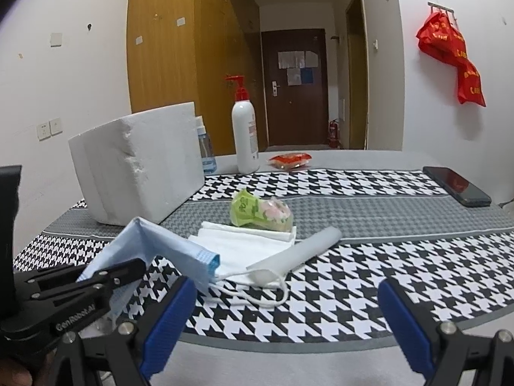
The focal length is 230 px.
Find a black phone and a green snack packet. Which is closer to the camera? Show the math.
Black phone: pixel (457, 186), depth ≈ 33.9 cm
Green snack packet: pixel (258, 213), depth ≈ 26.2 cm
Depths: 26.2 < 33.9
Closer: green snack packet
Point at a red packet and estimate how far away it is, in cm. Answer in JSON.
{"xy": [289, 159], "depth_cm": 46.3}
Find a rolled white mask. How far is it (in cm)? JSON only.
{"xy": [305, 251], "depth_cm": 22.5}
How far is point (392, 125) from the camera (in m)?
1.393
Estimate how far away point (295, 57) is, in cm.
321.0
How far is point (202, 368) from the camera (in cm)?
12.8
